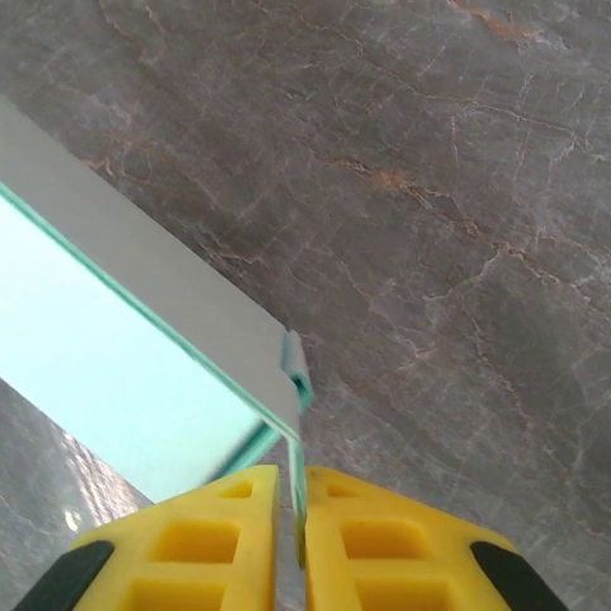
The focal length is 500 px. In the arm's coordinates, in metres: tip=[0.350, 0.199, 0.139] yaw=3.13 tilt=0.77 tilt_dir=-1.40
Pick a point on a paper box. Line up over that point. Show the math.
Paper box: pixel (68, 318)
Spot straight below the gripper: (341, 471)
Offset right in the picture: about -0.045 m
Offset up in the picture: about 0.032 m
Picture right, in the arm's axes = (cos(yaw), sin(yaw)) = (cos(3.13), sin(3.13)) = (-1.000, 0.012)
Picture up, in the arm's axes = (-sin(yaw), cos(yaw)) = (-0.012, -1.000)
Move = offset right * picture right + offset up * picture up = -0.045 * (-1.000, 0.012) + 0.032 * (-0.012, -1.000) = (0.045, -0.033) m
Target = tip + move = (0.350, 0.199) + (0.045, -0.033) = (0.395, 0.166) m
Length of the move = sqrt(0.045^2 + (-0.033)^2) = 0.056 m
Lined up before the move (within 0.02 m)? 0.056 >= 0.02, so no
